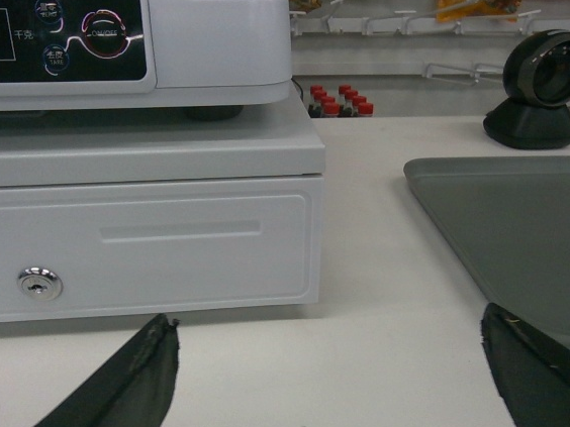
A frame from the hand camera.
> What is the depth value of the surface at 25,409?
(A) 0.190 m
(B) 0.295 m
A
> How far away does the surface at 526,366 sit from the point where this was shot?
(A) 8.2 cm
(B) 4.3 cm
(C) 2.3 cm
A
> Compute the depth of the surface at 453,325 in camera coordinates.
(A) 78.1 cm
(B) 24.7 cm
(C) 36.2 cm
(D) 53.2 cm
B
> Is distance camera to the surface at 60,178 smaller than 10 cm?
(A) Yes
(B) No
B
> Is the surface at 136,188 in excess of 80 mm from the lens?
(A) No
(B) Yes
B
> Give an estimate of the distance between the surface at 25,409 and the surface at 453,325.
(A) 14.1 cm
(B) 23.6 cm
B
